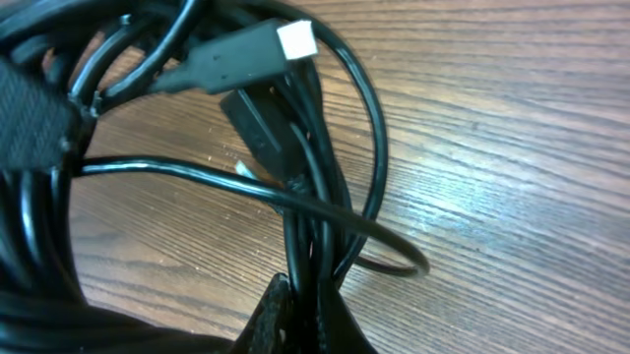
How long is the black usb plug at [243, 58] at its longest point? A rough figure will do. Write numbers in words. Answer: two inches
